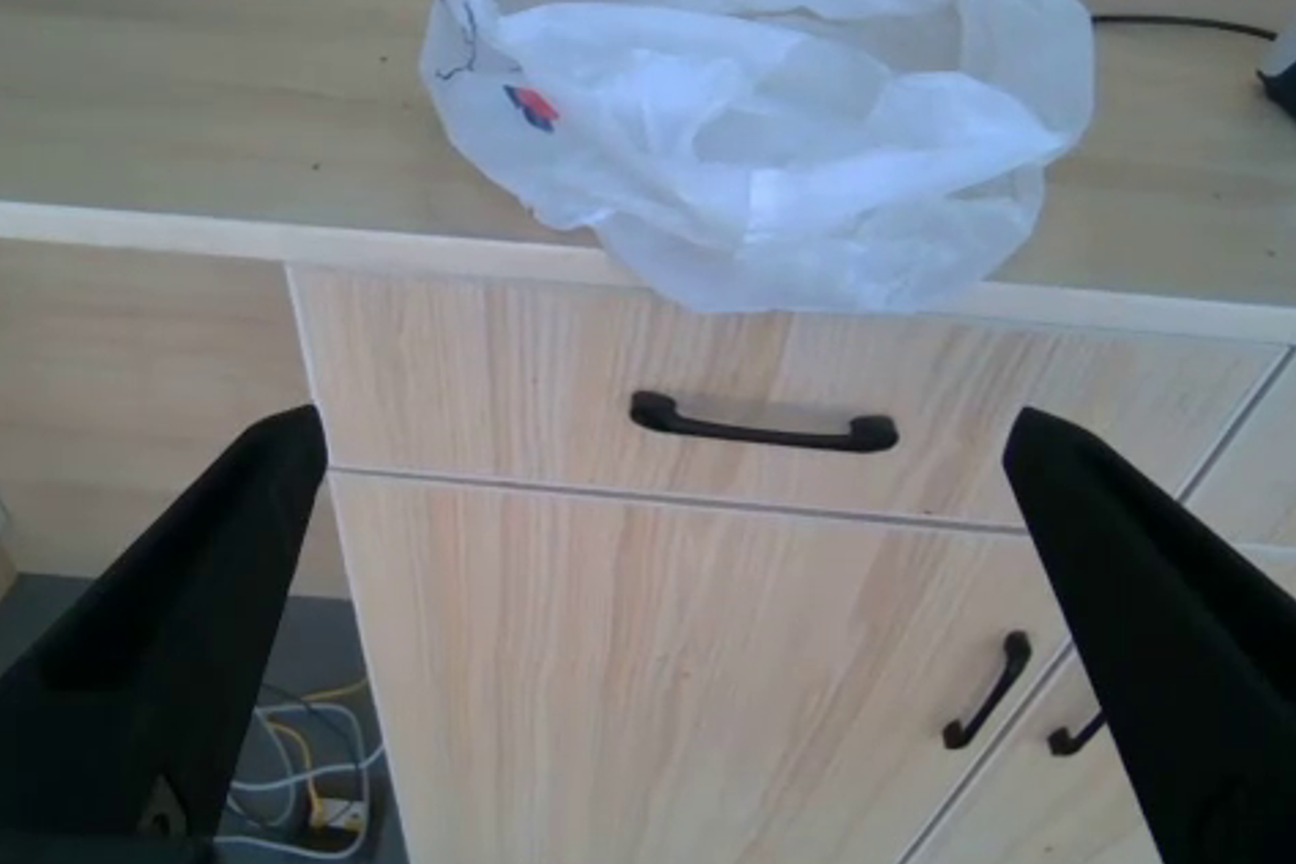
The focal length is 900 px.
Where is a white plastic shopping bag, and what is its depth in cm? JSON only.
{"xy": [769, 99], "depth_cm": 30.3}
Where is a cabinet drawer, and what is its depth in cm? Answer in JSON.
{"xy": [553, 370], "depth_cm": 42.1}
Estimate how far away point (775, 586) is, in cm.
52.3
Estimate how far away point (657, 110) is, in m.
0.305
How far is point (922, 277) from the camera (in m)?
0.339
